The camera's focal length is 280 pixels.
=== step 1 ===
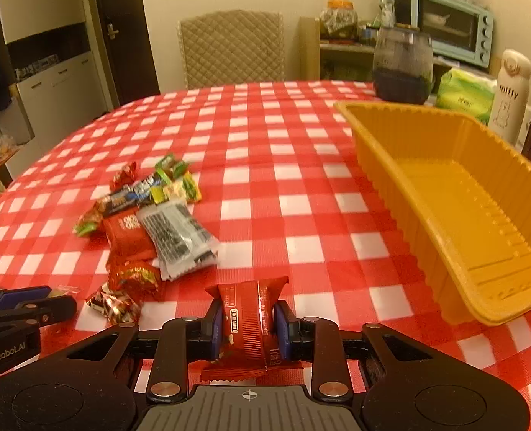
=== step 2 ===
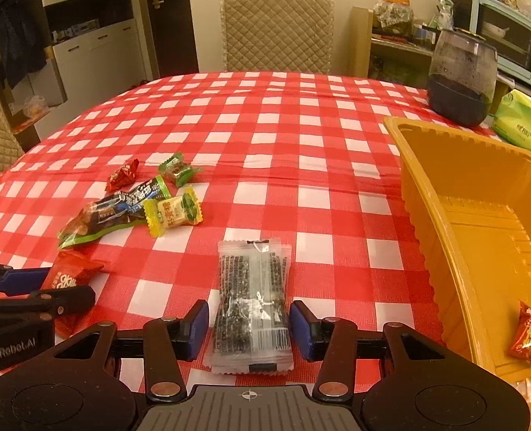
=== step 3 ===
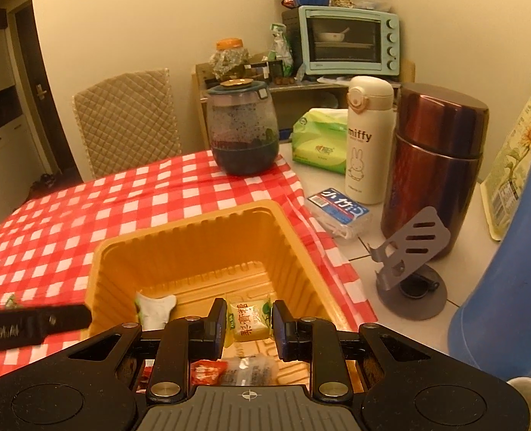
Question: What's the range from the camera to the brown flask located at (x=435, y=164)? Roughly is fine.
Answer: Around 26 centimeters.

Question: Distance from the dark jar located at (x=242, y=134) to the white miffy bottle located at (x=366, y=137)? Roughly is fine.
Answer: Roughly 20 centimeters.

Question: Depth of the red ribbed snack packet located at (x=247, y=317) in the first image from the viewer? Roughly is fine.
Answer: Looks like 12 centimeters.

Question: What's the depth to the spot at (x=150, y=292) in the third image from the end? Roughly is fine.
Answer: It's roughly 19 centimeters from the lens.

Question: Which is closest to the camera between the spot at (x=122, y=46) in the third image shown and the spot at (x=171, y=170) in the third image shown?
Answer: The spot at (x=171, y=170) in the third image shown is closer.

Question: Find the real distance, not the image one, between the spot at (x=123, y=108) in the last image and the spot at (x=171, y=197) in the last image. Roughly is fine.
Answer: Around 78 centimeters, point to point.

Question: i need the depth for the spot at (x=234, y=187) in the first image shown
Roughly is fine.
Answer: The depth is 29 centimeters.

